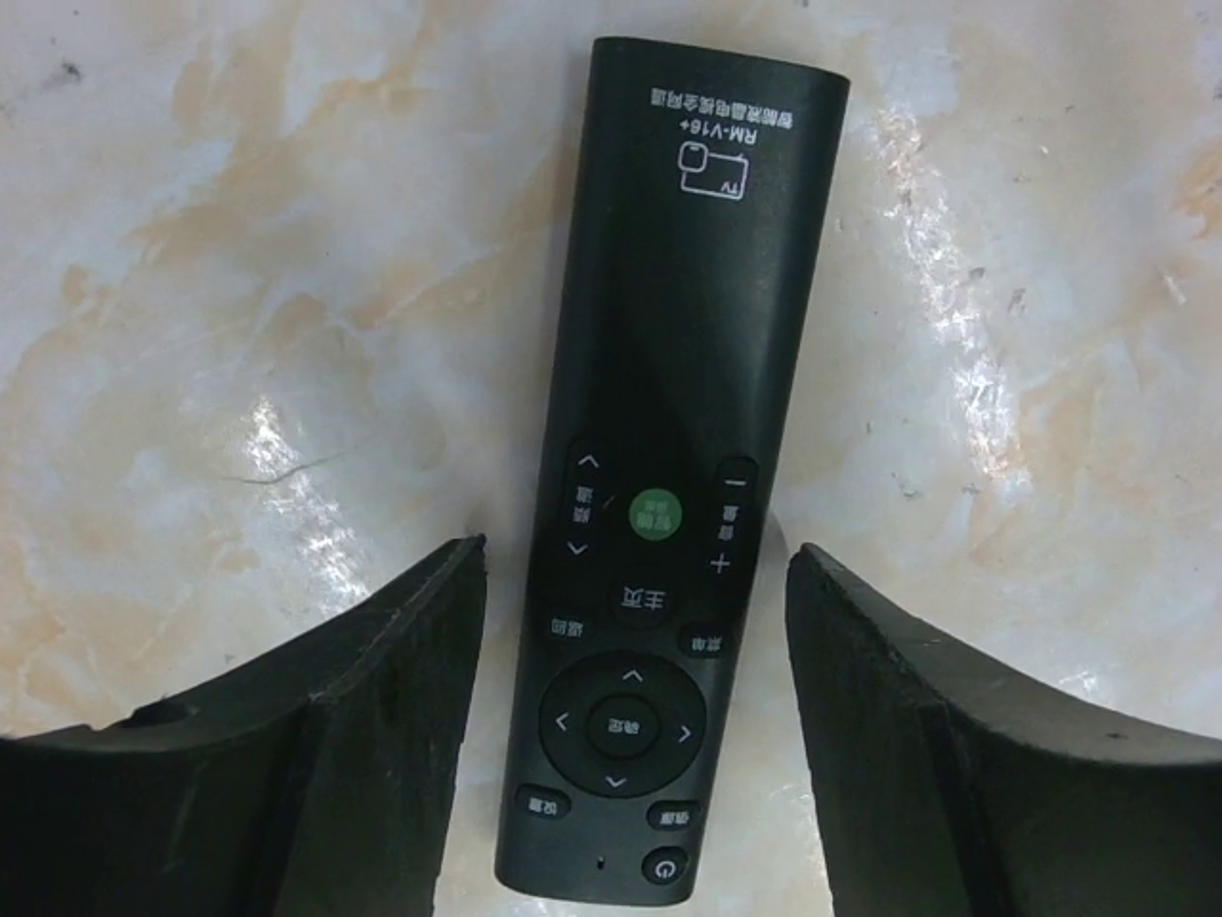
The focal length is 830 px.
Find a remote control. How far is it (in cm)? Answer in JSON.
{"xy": [713, 123], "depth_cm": 12.1}
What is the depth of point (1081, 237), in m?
0.142
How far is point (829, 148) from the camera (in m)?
0.125
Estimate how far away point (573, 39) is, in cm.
13.1
